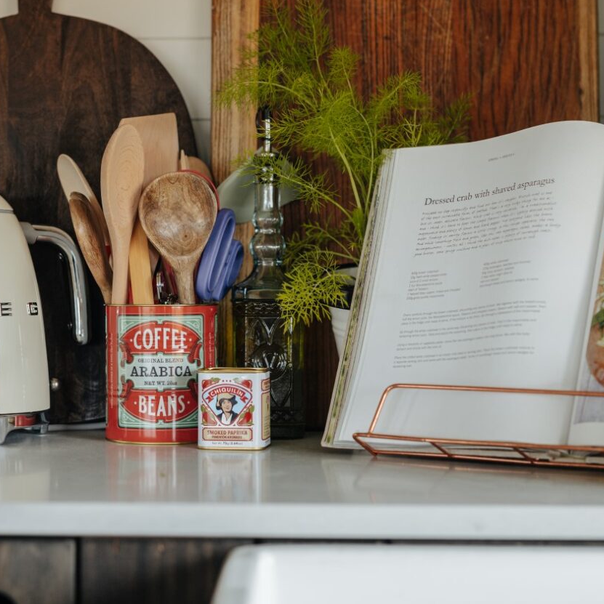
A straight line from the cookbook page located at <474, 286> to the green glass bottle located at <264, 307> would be 0.23 m long.
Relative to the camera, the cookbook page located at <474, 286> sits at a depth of 1.26 m.
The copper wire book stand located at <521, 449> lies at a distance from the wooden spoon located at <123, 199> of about 0.45 m.
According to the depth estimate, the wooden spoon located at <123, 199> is 1.34 m from the camera.
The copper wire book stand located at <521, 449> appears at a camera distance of 1.18 m.
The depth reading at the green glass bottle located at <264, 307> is 1.39 m.
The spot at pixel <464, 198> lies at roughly 1.31 m from the camera.
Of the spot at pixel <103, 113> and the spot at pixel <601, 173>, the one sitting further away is the spot at pixel <103, 113>.
